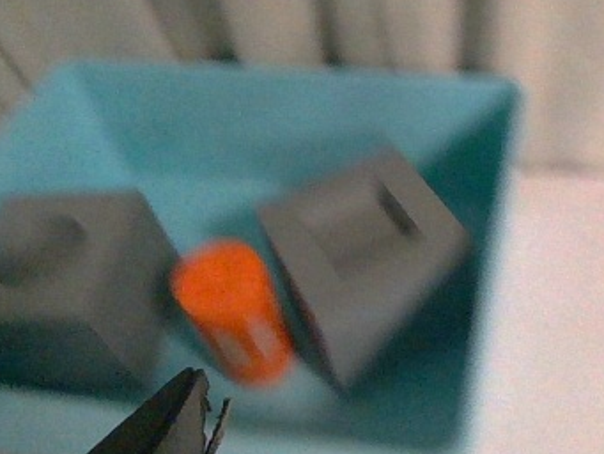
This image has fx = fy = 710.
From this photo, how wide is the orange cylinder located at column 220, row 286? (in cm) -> 4.2
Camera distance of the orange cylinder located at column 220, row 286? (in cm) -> 34.5
